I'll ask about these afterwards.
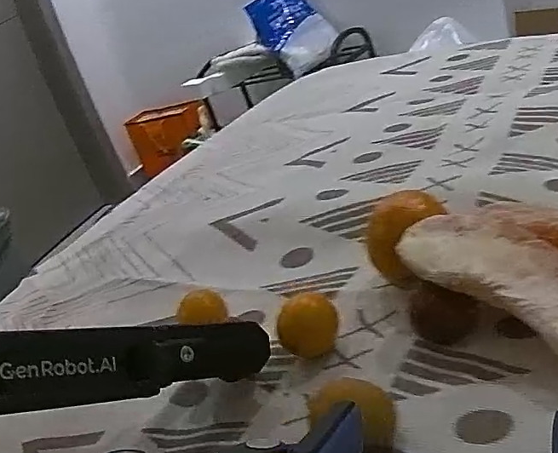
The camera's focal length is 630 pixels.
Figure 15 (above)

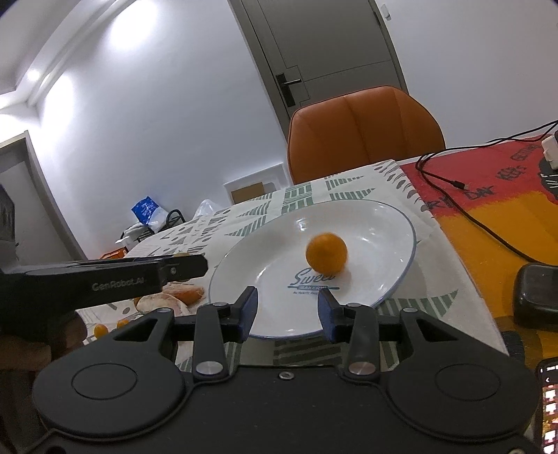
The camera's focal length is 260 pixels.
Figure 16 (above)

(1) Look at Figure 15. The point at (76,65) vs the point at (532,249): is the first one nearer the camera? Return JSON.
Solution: {"result": false}
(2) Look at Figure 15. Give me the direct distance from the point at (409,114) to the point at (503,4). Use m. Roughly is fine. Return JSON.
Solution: {"result_m": 1.43}
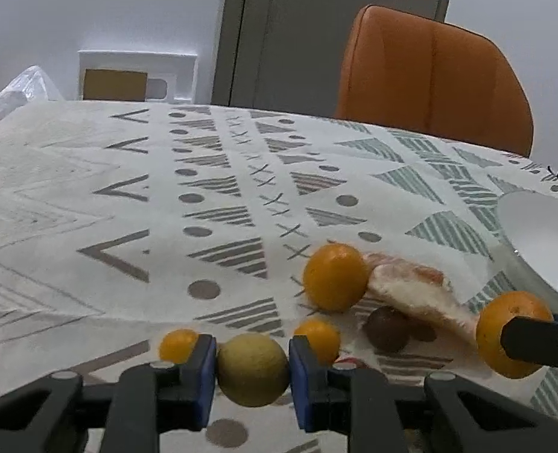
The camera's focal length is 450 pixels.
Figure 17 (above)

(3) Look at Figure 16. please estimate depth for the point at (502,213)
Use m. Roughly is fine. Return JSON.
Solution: {"result_m": 0.24}
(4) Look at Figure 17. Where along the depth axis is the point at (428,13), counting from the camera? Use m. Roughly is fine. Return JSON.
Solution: {"result_m": 1.65}
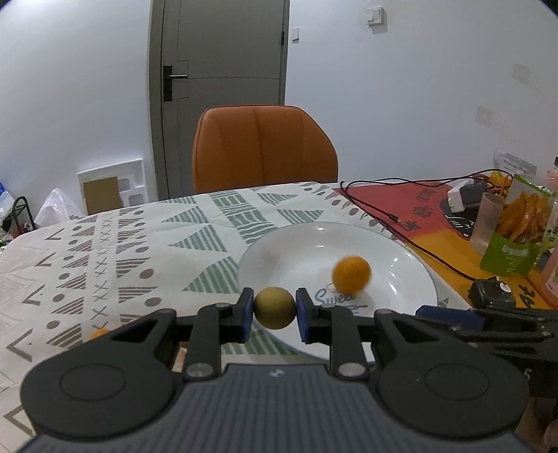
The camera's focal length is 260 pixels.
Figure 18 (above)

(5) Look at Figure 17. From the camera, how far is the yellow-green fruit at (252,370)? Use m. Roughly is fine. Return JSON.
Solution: {"result_m": 0.13}
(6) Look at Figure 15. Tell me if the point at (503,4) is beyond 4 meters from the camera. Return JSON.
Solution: {"result": false}
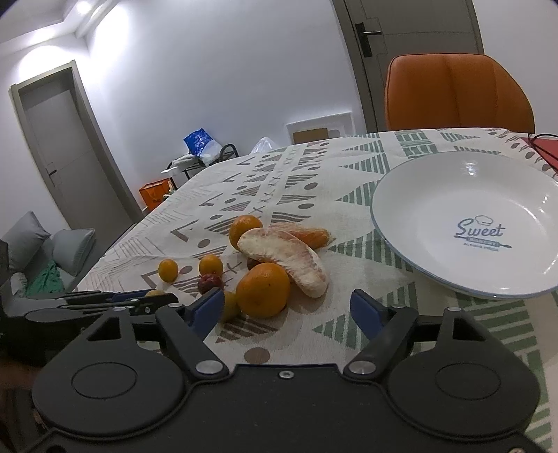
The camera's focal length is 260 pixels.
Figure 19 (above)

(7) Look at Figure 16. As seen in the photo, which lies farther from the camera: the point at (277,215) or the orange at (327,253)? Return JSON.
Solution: {"result": "point at (277,215)"}
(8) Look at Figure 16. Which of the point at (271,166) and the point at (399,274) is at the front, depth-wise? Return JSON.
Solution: {"result": "point at (399,274)"}
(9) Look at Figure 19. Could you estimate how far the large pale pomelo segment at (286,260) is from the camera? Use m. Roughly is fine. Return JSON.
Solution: {"result_m": 0.21}
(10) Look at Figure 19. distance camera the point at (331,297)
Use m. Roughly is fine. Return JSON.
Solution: {"result_m": 0.19}
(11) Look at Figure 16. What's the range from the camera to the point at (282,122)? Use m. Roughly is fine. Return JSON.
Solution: {"result_m": 1.63}
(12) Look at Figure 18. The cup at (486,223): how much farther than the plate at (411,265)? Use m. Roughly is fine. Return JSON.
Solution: {"result_m": 0.07}
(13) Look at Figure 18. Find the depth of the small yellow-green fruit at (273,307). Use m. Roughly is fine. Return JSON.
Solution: {"result_m": 0.13}
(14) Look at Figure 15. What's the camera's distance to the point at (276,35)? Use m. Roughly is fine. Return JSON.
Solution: {"result_m": 1.96}
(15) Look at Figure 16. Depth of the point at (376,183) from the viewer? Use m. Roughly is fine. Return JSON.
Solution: {"result_m": 0.41}
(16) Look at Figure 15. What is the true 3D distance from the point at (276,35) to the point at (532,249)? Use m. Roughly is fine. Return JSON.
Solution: {"result_m": 1.86}
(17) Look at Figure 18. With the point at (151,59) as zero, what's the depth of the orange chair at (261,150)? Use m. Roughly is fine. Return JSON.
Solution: {"result_m": -0.37}
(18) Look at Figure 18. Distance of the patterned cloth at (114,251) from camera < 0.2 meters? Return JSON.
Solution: {"result": false}
